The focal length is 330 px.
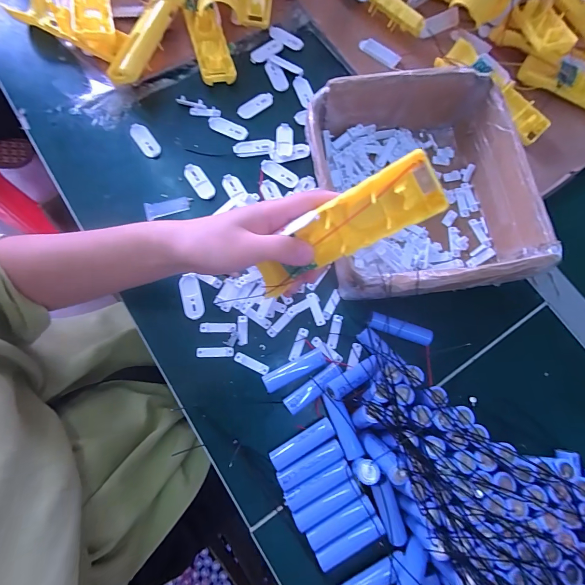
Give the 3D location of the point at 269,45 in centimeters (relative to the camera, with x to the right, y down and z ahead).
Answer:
(-3.2, -33.8, 45.3)

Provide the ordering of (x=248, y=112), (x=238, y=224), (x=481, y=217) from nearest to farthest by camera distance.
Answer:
(x=238, y=224) < (x=481, y=217) < (x=248, y=112)

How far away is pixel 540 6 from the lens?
453 millimetres

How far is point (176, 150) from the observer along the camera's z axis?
0.408 meters

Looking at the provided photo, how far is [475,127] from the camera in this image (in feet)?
1.274

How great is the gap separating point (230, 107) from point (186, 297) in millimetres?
252

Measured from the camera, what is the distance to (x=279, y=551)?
30.7cm

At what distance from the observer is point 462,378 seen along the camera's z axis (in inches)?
13.94

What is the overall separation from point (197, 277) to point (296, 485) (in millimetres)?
231

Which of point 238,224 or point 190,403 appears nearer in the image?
point 238,224

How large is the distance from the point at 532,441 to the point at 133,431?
44.0cm

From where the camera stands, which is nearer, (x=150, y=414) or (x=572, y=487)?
(x=572, y=487)

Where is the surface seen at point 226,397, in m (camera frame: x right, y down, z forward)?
(-0.067, 0.107, 0.337)

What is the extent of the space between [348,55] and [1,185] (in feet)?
2.790

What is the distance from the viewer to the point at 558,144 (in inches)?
17.14

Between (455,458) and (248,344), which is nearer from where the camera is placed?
(455,458)

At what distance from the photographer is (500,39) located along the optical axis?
1.525 ft

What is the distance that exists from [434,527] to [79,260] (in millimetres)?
365

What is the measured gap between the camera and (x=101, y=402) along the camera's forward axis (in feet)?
1.271

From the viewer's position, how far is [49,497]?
10.07 inches

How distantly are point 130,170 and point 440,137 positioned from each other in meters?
0.383

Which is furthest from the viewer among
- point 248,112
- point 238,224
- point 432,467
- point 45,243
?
point 248,112

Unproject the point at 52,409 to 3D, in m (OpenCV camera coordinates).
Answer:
(-0.247, 0.120, 0.340)
